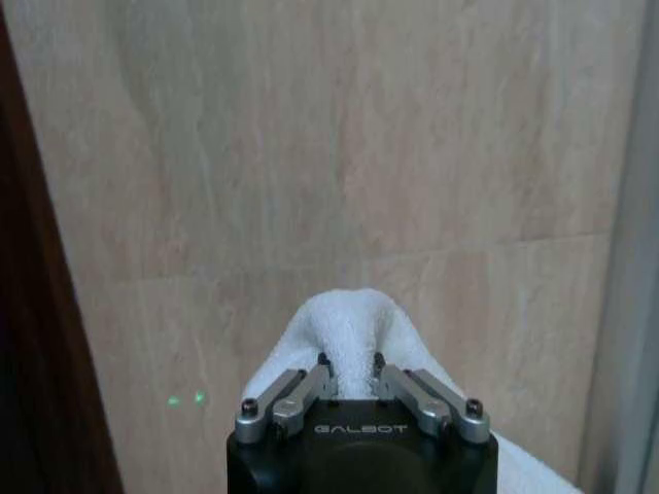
How much farther than the towel @ [347, 330] is the surface at [576, 394] from the camera, in centimeters?
23.4 centimetres
Can you tell me which is farther away, the surface at [291, 39] or the surface at [110, 388]?
the surface at [110, 388]
Nearer to camera: the surface at [295, 84], or the surface at [517, 410]?
the surface at [295, 84]
From the viewpoint of this shot, is the surface at [153, 225] under 21 centimetres away?
no
Tell me how far into the scene the surface at [233, 94] sits, measured from the camera. Answer in centimeters.
34.0 centimetres
Between the towel @ [347, 330] and the surface at [576, 394], what's the distance, in centimeters?
39.9 centimetres
